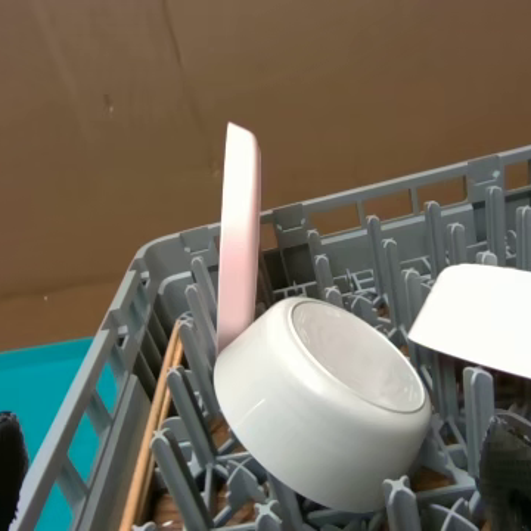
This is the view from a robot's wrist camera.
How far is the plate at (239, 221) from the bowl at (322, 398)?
113 millimeters
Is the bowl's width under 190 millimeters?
Yes
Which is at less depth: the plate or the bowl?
The bowl
